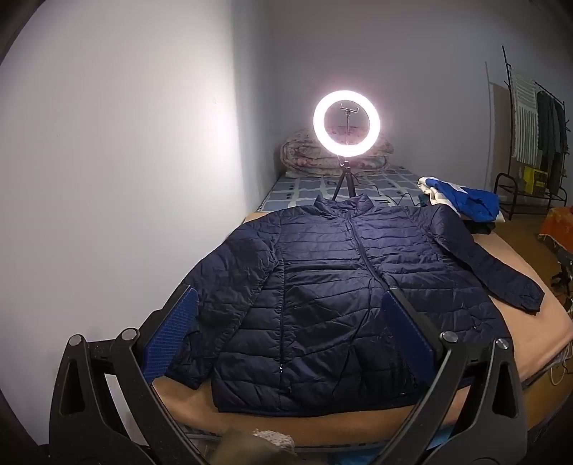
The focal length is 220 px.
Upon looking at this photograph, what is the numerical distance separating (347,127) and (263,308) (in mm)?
736

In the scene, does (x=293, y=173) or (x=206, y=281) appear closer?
(x=206, y=281)

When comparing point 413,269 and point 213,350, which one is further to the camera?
point 413,269

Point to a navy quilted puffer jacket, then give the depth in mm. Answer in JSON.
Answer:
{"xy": [321, 272], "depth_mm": 480}

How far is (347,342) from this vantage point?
0.290 metres

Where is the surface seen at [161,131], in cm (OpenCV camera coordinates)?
(-24.9, -18.5, 35.9)

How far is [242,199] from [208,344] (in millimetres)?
601

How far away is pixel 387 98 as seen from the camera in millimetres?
1507

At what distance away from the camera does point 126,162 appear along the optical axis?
0.279 meters

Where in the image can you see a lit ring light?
(346, 123)

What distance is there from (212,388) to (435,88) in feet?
7.833

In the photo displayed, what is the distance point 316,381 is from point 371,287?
0.685ft

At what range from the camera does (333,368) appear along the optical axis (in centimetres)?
26.1

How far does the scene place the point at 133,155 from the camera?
292mm

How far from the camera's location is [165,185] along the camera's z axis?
0.393 metres

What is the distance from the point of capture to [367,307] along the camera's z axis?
1.099ft

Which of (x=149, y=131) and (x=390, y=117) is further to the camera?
(x=390, y=117)

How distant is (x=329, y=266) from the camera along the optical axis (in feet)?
1.649

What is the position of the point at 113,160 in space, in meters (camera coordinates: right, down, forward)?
(-0.264, -0.099, 0.248)
